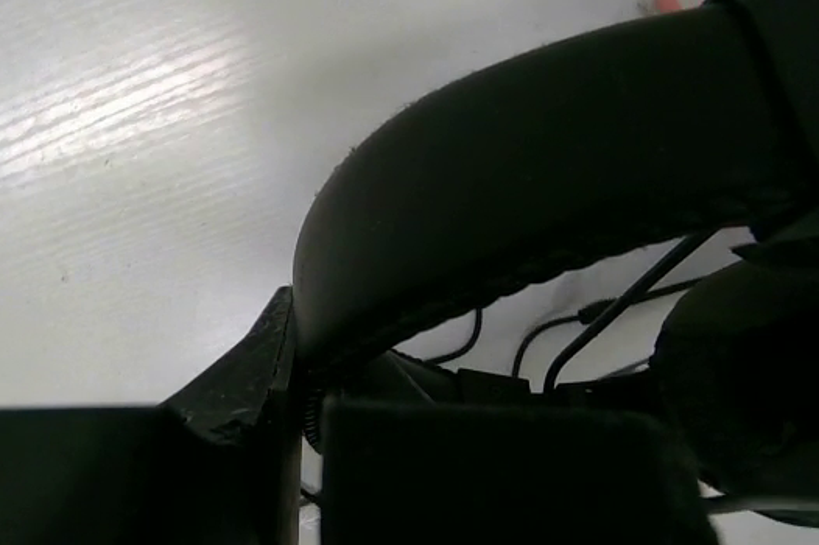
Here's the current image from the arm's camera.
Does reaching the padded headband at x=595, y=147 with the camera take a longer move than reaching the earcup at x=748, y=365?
no
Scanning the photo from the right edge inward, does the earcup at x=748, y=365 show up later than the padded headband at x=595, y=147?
no
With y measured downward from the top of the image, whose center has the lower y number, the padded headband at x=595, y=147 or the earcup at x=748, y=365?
the padded headband
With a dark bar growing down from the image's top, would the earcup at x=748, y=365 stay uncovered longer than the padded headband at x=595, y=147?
yes
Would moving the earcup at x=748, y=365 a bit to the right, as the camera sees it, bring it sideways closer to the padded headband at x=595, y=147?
no
